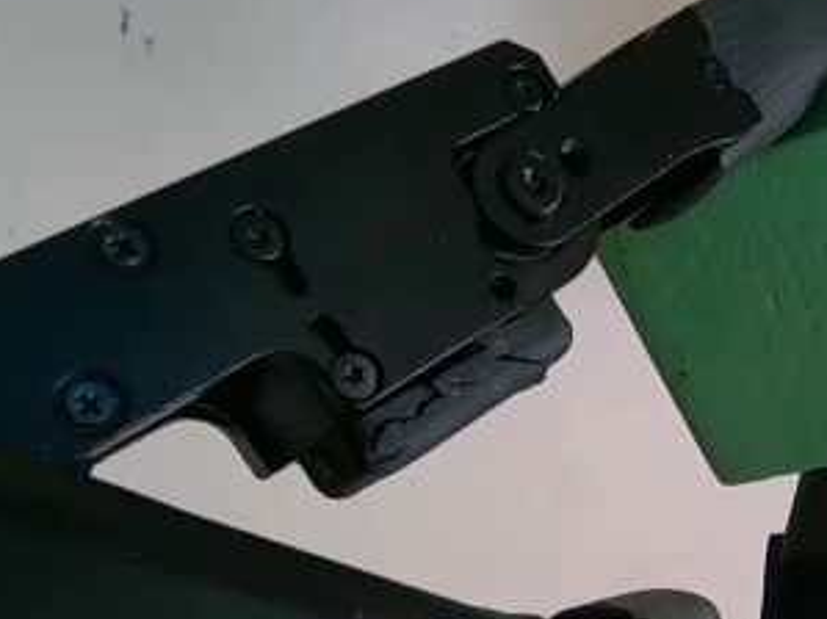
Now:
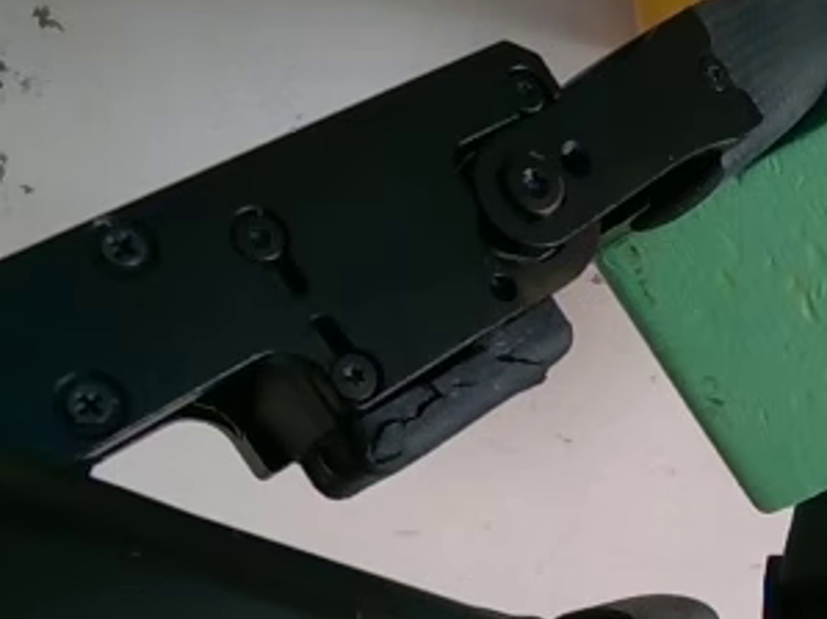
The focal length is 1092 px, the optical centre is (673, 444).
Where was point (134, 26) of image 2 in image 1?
out of view
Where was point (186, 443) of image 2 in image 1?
hidden
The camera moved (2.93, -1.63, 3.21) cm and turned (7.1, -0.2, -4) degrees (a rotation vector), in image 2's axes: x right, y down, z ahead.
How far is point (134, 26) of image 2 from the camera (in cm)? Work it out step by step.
In image 1: out of view, so can't triangulate
Depth ~ 25.4 cm
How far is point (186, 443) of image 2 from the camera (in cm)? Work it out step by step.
In image 1: hidden, so can't triangulate
Depth ~ 32.4 cm
